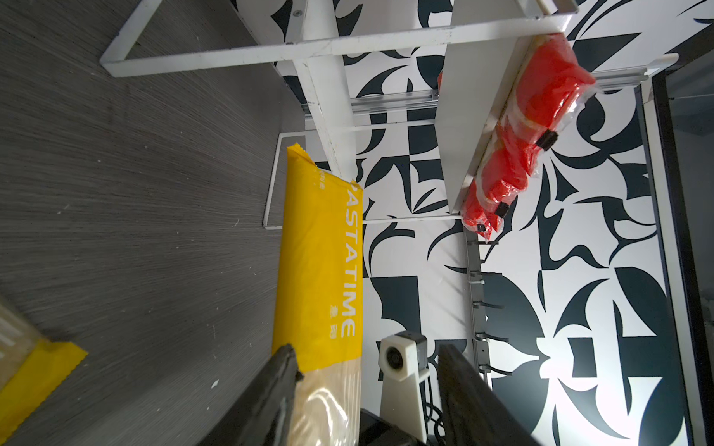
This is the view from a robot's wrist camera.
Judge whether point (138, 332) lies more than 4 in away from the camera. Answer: Yes.
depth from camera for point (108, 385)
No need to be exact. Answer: 8 in.
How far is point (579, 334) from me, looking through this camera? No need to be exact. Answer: 27 in.
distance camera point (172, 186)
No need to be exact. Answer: 11 in.
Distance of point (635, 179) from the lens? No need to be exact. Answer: 27 in.
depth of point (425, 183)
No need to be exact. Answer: 29 in.
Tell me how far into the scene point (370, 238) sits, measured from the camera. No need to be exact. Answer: 30 in.
